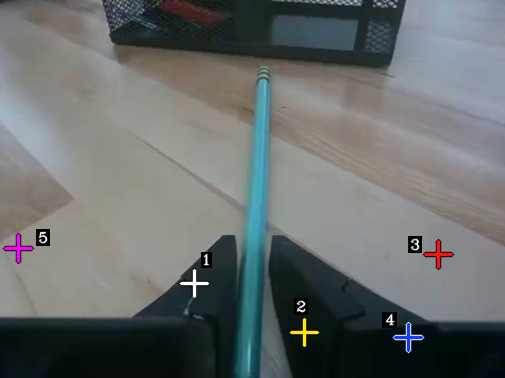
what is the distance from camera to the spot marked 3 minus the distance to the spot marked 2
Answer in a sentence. The depth of the spot marked 3 exceeds that of the spot marked 2 by 0.8 inches.
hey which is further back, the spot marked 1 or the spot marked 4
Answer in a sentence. Of the two, the spot marked 1 and the spot marked 4, the farther is the spot marked 1.
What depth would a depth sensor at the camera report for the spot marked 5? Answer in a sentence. The spot marked 5 is at a depth of 3.6 inches.
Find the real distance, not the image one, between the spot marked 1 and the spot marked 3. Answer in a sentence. The spot marked 1 and the spot marked 3 sit about 2.6 inches from each other.
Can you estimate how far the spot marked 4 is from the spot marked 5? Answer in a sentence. The real-world distance between the spot marked 5 and the spot marked 4 is approximately 3.9 inches.
